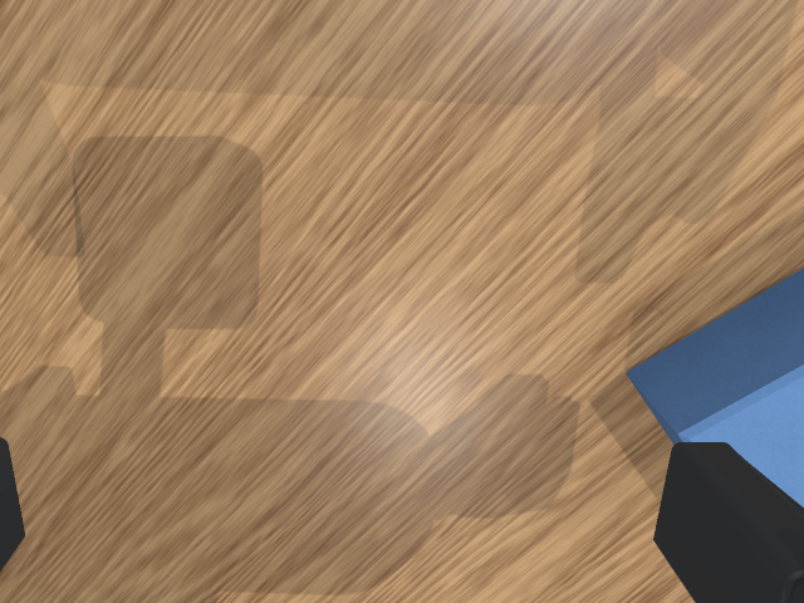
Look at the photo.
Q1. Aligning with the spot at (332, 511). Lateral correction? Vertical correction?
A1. left: 0.3 cm, down: 4.9 cm

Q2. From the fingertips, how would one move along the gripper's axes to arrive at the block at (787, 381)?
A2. right: 8.8 cm, up: 0.9 cm, forward: 2.3 cm

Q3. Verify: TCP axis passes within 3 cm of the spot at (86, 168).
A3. nope

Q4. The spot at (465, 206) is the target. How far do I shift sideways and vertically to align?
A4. right: 2.9 cm, up: 3.7 cm

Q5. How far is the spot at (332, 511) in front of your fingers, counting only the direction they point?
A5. 5.9 cm

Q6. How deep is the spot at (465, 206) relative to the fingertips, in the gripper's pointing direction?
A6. 5.7 cm

